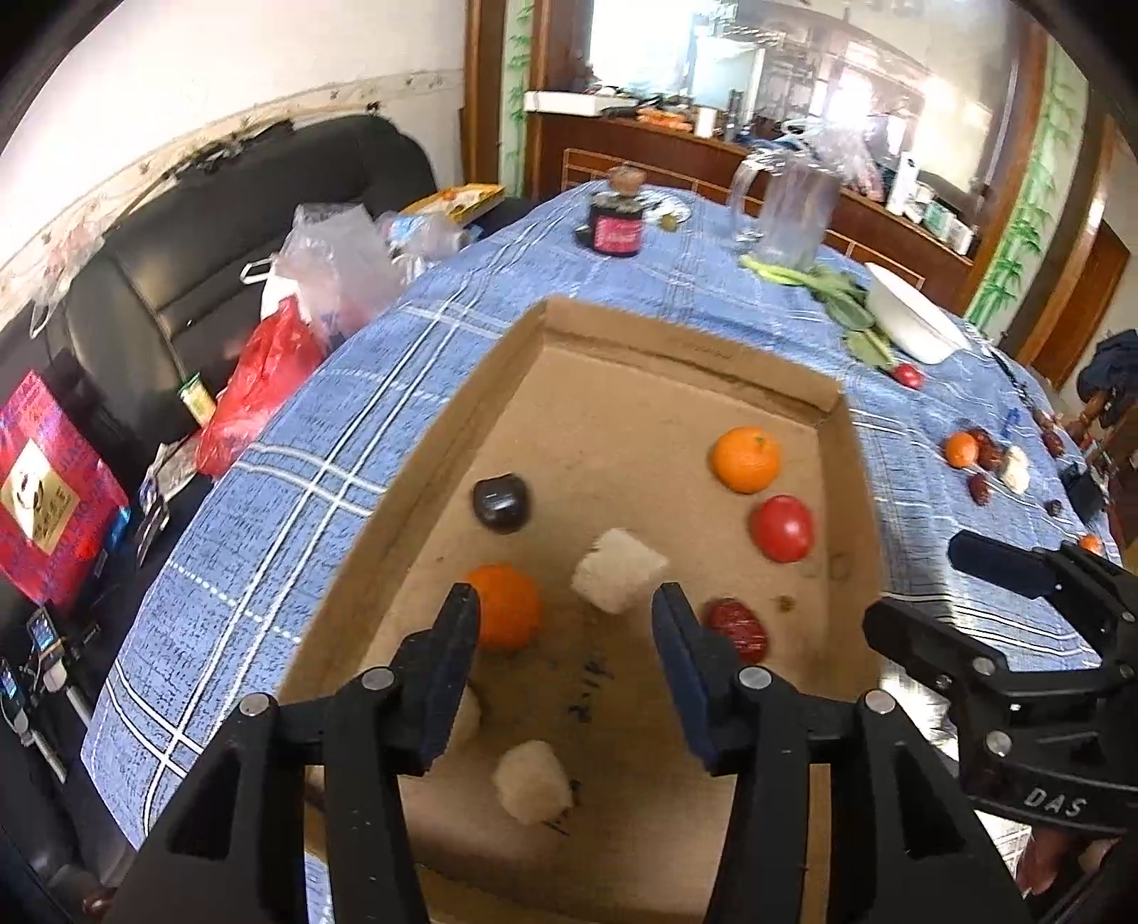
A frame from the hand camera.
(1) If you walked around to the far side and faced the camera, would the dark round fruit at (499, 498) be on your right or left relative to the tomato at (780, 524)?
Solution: right
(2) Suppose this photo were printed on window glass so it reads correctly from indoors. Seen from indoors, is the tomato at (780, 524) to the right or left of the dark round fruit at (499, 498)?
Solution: right
